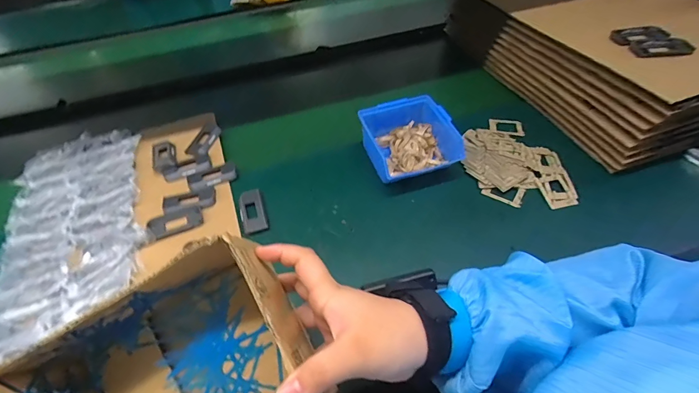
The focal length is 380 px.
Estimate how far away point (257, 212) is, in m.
0.534
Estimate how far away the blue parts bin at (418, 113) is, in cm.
58.4
